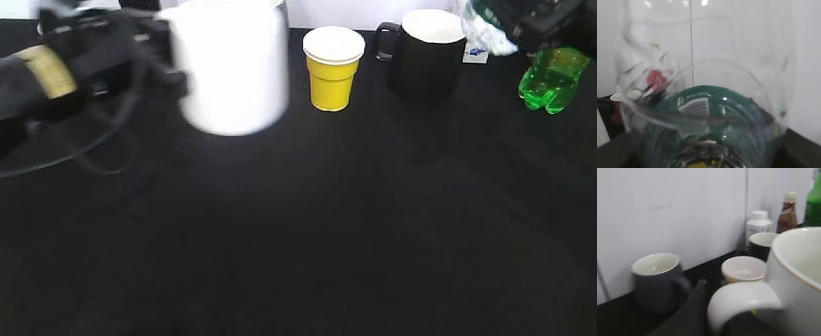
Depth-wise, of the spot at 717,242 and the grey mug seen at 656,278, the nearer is the grey mug seen at 656,278.
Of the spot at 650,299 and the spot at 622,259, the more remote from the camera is the spot at 622,259.
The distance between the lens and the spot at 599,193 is 0.290m.
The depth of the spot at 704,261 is 0.473m.
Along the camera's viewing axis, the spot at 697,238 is 0.438m out.
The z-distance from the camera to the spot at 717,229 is 0.472m.
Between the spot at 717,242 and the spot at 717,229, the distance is 0.039m.
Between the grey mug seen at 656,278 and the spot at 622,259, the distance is 0.111m.
